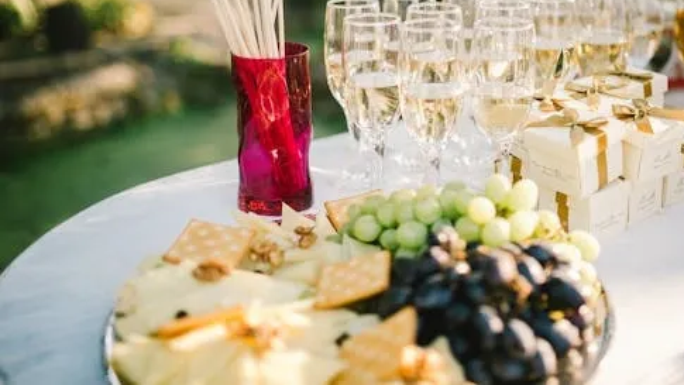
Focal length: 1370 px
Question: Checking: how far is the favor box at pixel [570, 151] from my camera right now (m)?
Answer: 1.14 m

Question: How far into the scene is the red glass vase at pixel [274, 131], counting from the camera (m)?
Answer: 1.21 m

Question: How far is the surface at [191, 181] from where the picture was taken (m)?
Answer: 1.32 m

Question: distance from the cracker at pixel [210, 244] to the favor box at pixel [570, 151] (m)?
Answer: 0.31 m

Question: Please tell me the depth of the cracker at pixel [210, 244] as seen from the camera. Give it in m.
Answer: 1.04 m

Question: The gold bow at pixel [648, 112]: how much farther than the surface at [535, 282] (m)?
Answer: 0.29 m

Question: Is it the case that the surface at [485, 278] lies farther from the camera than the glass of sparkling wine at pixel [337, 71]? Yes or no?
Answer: no

